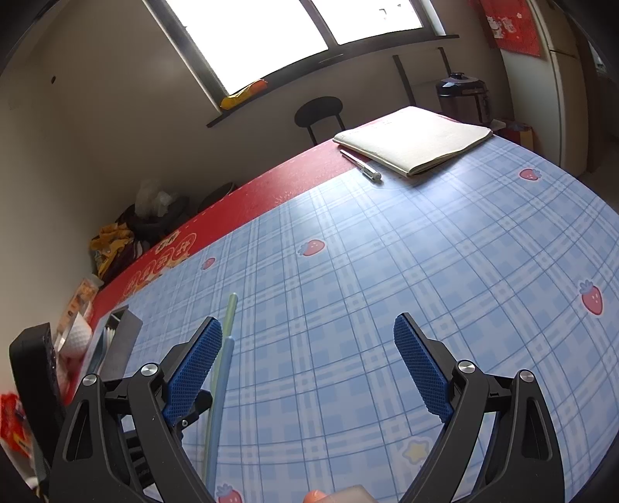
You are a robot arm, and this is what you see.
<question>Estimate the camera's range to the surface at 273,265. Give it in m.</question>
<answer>About 0.264 metres from the camera.</answer>
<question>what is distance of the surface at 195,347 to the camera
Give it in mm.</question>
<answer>Around 85 millimetres.</answer>
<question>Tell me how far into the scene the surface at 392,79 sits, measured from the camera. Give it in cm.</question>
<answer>Around 95.0 centimetres.</answer>
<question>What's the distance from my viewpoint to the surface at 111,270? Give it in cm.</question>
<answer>Its depth is about 74.9 centimetres.</answer>
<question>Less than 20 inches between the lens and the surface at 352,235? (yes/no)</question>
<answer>yes</answer>
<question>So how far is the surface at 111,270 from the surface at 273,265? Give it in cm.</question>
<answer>Straight line: 90.9 centimetres.</answer>
